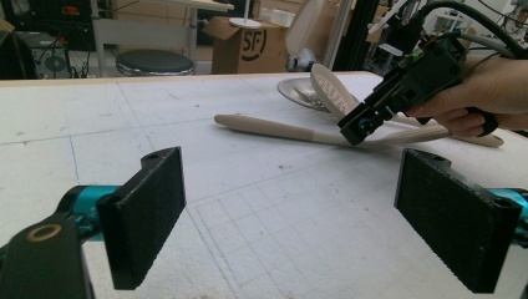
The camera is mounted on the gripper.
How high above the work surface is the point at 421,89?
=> Approximately 9.7 cm.
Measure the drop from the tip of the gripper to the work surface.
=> Approximately 9.4 cm.
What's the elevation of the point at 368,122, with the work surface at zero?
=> Approximately 5.0 cm.
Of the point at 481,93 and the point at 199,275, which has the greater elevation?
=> The point at 481,93.
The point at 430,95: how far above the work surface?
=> Approximately 9.3 cm.
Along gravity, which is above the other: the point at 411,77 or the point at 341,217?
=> The point at 411,77.
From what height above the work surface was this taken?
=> Approximately 15.8 cm.
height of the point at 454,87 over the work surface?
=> Approximately 10.5 cm.
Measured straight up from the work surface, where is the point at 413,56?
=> Approximately 12.2 cm.
